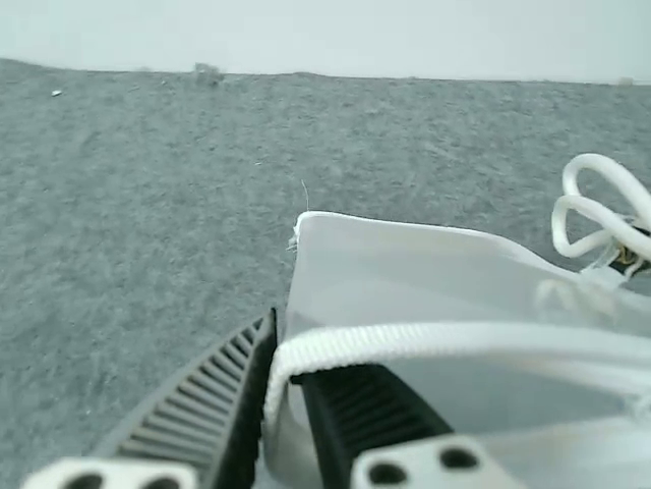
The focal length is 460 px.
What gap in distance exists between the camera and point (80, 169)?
42.6cm

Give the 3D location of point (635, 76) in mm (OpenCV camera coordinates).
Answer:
(356, -196, 529)

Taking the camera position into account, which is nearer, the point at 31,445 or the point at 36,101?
the point at 31,445

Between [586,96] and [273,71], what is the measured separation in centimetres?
35.5

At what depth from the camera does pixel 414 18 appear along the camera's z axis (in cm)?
52.6

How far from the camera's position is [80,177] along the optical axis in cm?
41.8

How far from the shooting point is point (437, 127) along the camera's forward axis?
45.6 cm

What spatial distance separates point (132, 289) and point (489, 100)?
396mm

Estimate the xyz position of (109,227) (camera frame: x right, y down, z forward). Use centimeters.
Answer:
(-17.6, -1.6, 37.3)

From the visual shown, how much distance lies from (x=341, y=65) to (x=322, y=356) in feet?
1.718

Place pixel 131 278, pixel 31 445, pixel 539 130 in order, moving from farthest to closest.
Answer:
1. pixel 539 130
2. pixel 131 278
3. pixel 31 445

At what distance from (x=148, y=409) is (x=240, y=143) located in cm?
38.6

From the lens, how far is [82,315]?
31.6 cm

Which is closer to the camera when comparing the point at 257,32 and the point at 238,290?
the point at 238,290

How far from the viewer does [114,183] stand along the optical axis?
1.348ft

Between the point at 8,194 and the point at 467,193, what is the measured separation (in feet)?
1.313

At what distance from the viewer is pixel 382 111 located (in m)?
0.479

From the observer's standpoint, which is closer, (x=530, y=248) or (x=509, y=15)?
(x=530, y=248)

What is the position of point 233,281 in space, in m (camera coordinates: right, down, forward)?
(-0.067, 0.025, 0.330)

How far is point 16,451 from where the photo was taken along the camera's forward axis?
0.257 m

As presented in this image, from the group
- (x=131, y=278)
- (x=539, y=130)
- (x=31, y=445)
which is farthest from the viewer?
(x=539, y=130)

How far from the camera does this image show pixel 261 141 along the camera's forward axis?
1.469 ft

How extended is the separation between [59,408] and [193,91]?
14.10 inches
